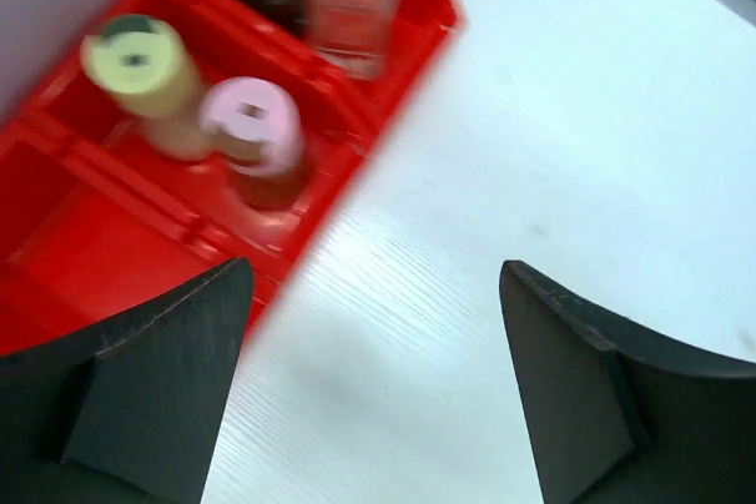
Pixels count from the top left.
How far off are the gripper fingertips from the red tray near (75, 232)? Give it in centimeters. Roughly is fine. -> 29cm.
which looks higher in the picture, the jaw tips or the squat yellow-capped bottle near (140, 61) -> The squat yellow-capped bottle near (140, 61).
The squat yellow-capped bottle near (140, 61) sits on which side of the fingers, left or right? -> Left.
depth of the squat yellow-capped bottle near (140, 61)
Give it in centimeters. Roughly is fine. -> 26cm.
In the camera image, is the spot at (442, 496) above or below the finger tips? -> Below.
